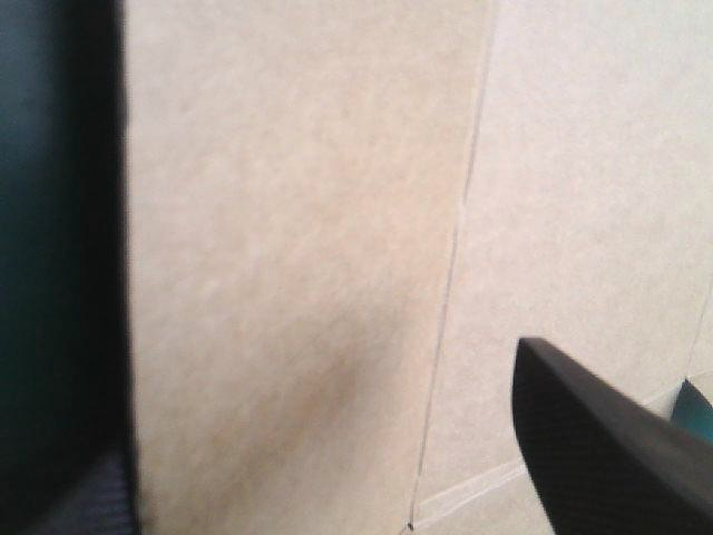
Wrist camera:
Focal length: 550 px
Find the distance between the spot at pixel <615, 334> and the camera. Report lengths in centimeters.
Somewhere near 24.4 centimeters.
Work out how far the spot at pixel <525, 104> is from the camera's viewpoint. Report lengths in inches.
Around 6.5 inches.
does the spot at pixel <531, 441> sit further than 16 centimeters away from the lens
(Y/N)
N.
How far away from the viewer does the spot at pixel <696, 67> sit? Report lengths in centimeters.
The camera is 21.3 centimeters from the spot at pixel <696, 67>.
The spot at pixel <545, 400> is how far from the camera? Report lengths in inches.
Its depth is about 4.0 inches.
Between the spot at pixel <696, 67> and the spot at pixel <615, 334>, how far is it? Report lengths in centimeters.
Best guess: 11.3 centimeters.
